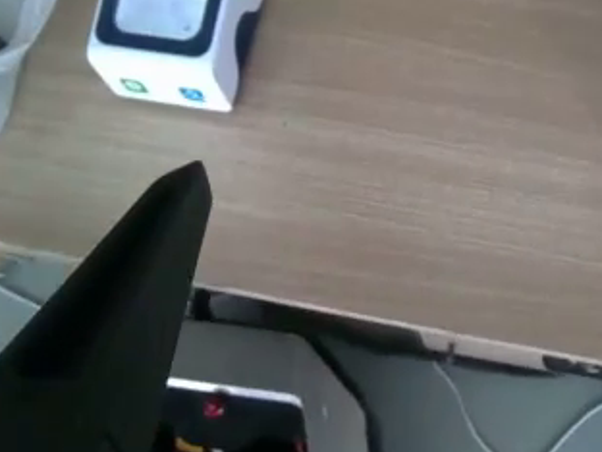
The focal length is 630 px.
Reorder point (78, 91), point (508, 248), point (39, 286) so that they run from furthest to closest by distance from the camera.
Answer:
1. point (39, 286)
2. point (78, 91)
3. point (508, 248)

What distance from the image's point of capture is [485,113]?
1.490 ft

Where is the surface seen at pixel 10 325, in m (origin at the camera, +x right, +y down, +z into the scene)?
(-0.539, 0.187, 1.295)

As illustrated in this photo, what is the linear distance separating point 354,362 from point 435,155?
78.3 cm

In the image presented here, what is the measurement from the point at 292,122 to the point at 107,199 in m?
0.148

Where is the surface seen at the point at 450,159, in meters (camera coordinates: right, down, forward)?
(0.110, -0.049, 0.450)

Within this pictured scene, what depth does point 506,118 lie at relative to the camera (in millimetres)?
450

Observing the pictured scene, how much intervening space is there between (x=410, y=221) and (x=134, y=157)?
21.4 cm

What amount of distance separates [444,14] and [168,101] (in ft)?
0.729

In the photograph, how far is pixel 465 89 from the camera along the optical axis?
0.461m

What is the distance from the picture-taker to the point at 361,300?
1.440 feet

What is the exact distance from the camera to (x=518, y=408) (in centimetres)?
110.1

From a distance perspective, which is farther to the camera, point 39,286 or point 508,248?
point 39,286

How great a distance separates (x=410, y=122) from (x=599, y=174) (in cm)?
14.3

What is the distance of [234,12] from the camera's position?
0.460 meters

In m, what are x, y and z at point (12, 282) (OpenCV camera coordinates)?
(-0.543, 0.108, 1.312)

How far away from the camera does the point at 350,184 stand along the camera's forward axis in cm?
46.0

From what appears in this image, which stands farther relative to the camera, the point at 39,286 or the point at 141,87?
the point at 39,286

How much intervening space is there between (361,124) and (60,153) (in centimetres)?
23.0

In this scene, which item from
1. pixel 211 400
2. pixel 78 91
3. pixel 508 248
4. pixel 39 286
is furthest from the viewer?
pixel 39 286

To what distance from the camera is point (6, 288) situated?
1.312 metres

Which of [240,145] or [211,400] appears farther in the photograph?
[211,400]

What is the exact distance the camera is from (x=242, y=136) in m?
0.485
